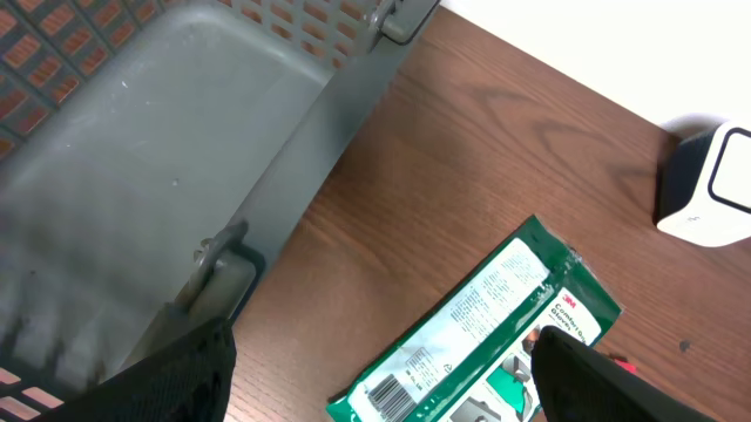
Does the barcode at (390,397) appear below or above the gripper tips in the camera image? below
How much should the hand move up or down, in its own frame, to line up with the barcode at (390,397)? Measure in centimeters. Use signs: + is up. -23.2
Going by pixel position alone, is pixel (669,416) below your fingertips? yes
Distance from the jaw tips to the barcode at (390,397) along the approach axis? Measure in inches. 6.5
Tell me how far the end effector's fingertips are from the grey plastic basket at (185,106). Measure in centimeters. 37.2
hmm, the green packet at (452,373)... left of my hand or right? right
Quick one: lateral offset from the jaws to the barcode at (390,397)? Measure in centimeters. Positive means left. -1.1
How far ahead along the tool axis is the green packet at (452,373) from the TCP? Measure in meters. 0.183
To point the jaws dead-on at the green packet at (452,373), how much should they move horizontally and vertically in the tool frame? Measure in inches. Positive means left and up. (-2.7, -8.7)
